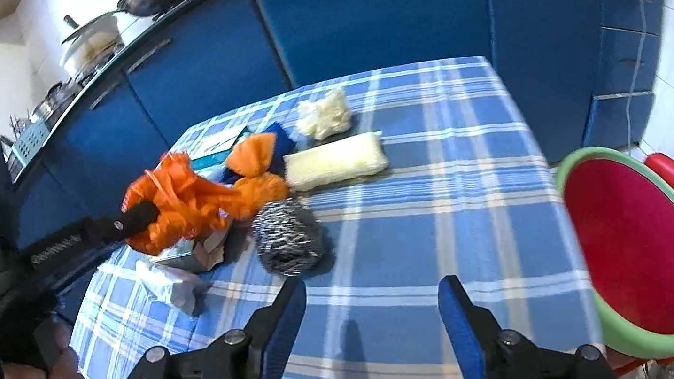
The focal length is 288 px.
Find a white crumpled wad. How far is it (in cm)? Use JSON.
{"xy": [323, 114], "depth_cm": 26.6}
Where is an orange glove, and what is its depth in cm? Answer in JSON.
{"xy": [182, 197], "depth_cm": 18.0}
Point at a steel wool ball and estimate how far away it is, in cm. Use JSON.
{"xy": [287, 241], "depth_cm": 16.8}
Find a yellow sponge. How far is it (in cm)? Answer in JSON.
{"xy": [336, 162], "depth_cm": 23.2}
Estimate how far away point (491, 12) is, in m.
0.490
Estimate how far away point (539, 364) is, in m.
0.061
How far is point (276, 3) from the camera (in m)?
0.441
